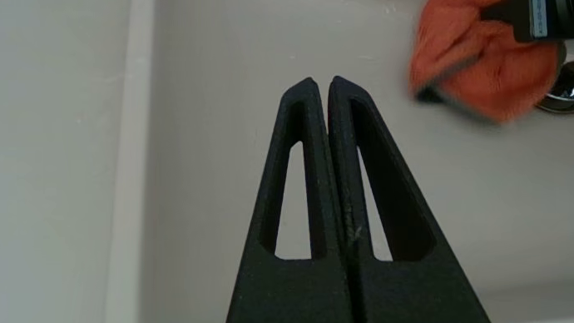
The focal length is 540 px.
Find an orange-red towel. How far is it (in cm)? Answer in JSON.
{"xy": [487, 72], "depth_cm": 36.7}
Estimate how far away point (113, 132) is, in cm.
34.4
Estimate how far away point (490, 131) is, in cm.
39.8
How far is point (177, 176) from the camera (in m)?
0.28
